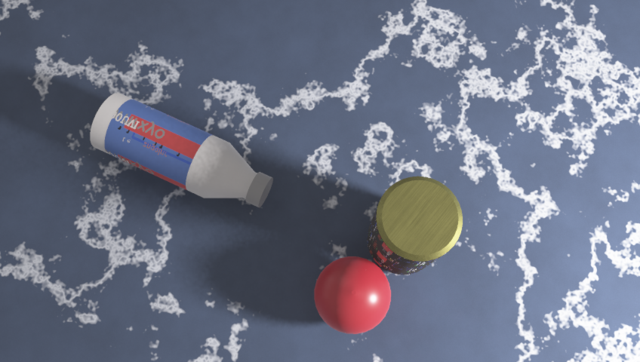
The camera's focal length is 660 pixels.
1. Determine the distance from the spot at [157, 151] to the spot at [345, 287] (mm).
205mm
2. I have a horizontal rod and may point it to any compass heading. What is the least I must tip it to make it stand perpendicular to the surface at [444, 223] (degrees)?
90 deg
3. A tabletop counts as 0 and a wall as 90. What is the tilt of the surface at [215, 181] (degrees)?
40 deg
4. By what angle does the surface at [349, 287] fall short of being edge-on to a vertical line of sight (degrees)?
80 deg
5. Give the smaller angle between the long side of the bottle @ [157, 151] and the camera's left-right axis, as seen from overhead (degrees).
25 deg
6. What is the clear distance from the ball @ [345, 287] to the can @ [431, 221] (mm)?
6mm
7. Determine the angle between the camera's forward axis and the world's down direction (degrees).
13 deg
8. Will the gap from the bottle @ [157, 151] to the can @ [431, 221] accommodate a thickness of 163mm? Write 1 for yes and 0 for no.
0
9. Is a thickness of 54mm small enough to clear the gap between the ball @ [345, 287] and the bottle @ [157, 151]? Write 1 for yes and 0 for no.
1
